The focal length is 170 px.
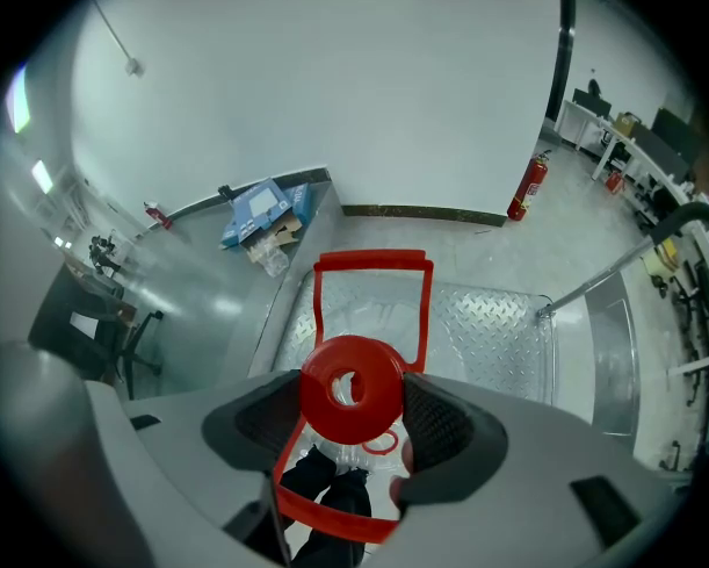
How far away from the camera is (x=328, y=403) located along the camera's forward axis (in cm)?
10.0

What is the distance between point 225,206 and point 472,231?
177.7 centimetres

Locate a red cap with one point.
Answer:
[352,388]

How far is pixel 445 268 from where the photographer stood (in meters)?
0.846

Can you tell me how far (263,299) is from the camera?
0.661 m

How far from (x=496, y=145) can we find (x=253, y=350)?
4.334 feet

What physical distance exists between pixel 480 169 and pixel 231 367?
140.9 cm

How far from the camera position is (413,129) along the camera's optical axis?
0.597 meters

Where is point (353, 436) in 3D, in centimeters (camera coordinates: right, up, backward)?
(-0.1, -9.9, -9.3)

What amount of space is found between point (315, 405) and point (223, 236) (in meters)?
1.098

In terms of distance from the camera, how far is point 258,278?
718mm

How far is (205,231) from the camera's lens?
3.512ft

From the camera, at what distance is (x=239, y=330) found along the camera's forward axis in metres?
0.628

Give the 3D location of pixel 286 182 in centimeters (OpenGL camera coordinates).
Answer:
(-43.0, 63.4, -97.6)

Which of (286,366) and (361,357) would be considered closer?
(361,357)

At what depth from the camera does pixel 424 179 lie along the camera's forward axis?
2.624 feet

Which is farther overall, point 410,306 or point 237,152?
point 237,152

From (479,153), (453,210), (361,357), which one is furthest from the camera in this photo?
(453,210)
